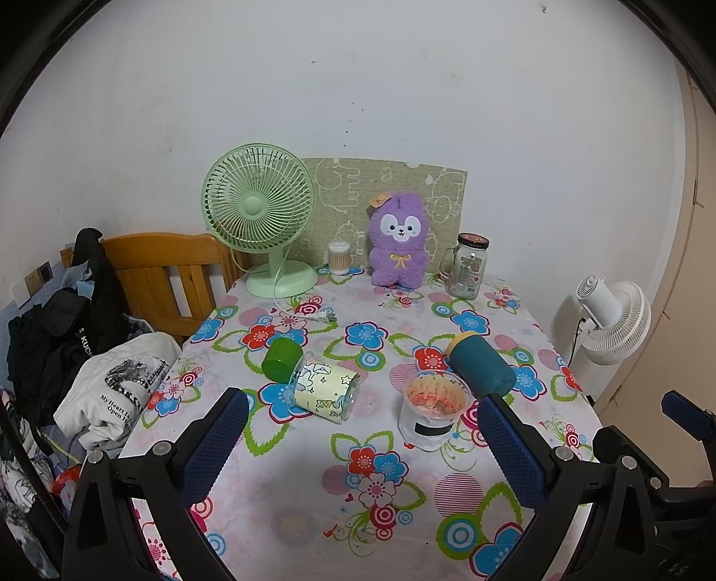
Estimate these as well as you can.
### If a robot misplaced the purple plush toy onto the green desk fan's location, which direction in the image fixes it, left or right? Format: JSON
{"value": "right"}

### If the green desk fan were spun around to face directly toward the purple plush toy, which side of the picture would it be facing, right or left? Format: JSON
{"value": "right"}

